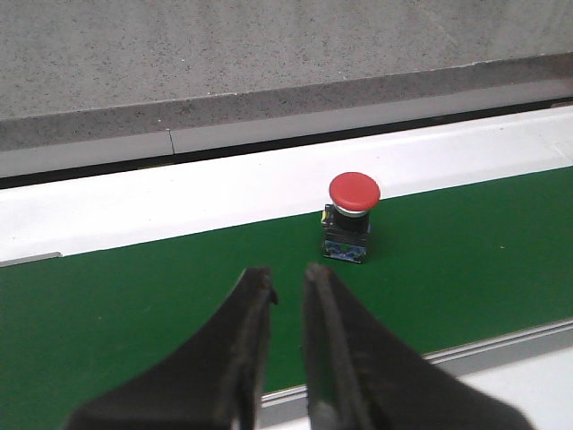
Prompt: Estimate depth: the surface at (529, 302).
[A] 34.3 cm
[B] 58.7 cm
Response: A

Prompt: Need depth of the surface at (142, 117) from the camera.
[A] 74.7 cm
[B] 47.9 cm
Response: B

Prompt: please estimate depth for the surface at (155, 366)
[A] 7.0 cm
[B] 2.4 cm
[C] 4.1 cm
[D] 1.4 cm
Response: A

Prompt: Find how much deeper the surface at (400, 100) is than the surface at (252, 368) in this image.
[A] 26.1 cm
[B] 47.0 cm
[C] 14.5 cm
Response: B

